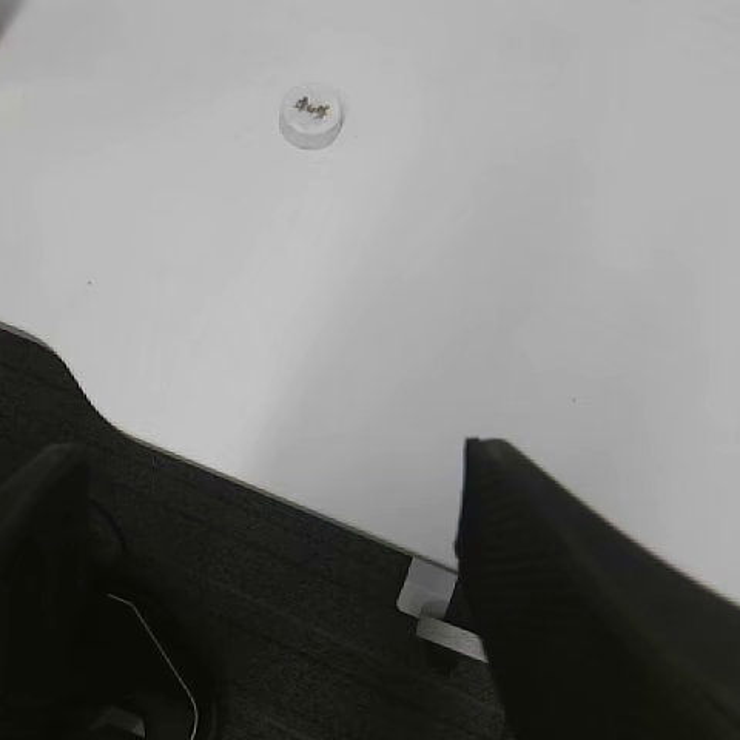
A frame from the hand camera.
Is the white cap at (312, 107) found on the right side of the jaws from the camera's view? yes
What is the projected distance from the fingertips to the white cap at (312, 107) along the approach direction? 26.5 cm
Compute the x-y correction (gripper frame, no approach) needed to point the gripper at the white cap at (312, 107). 2.0 cm right, 2.7 cm up
